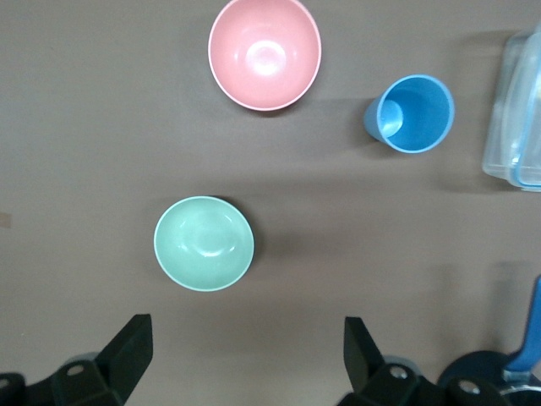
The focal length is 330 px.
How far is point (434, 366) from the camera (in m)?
0.543
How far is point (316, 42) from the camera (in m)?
0.393
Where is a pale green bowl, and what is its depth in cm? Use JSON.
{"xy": [204, 244], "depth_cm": 49.1}
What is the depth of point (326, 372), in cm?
54.6
